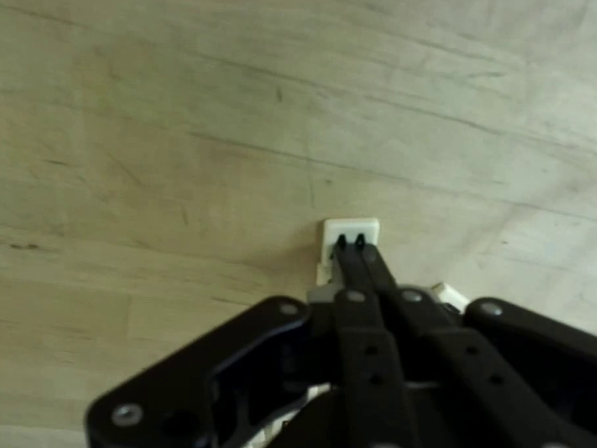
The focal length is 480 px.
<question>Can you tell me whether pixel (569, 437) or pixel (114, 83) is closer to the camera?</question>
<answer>pixel (569, 437)</answer>
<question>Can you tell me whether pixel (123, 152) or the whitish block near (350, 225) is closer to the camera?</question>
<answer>pixel (123, 152)</answer>
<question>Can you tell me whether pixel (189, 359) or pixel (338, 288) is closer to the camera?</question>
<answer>pixel (189, 359)</answer>
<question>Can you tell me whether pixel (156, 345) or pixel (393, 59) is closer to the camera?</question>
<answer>pixel (393, 59)</answer>
